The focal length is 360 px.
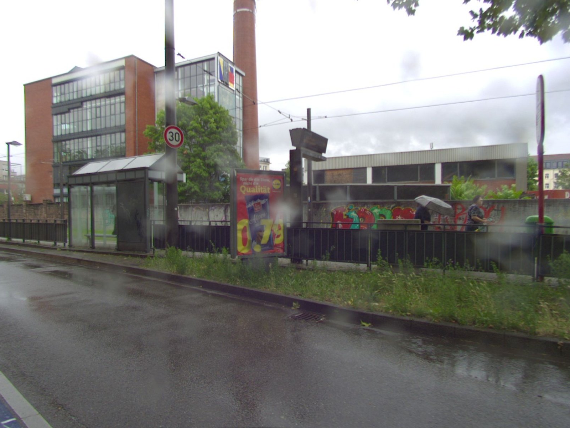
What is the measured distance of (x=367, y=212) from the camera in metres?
17.3

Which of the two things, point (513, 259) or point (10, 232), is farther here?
point (10, 232)

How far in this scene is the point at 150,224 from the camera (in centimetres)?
1048

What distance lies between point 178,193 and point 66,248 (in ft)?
60.9

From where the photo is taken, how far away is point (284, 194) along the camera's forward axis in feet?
26.3

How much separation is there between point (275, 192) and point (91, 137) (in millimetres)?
39092

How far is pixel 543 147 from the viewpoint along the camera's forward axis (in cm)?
653

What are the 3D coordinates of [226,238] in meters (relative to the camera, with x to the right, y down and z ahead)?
(-1.55, 0.63, 9.25)

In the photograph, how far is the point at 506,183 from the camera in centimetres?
2095

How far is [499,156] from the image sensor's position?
21.0m

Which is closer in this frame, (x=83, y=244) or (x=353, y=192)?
(x=83, y=244)

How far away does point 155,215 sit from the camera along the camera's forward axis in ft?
35.9

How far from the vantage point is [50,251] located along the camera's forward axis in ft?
40.5

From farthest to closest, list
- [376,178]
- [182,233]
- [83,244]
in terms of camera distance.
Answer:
[376,178]
[83,244]
[182,233]

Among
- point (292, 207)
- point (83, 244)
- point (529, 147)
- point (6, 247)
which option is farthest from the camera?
point (529, 147)

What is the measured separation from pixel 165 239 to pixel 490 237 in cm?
811

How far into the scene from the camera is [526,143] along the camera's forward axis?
2055 centimetres

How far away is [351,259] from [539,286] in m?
3.20

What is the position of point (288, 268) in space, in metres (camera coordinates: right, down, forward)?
(0.07, 1.18, 8.02)

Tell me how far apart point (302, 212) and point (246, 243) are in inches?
63.8

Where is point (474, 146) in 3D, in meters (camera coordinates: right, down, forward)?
(10.99, -3.79, 21.47)

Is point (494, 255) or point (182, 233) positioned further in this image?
point (182, 233)

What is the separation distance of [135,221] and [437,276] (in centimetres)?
855
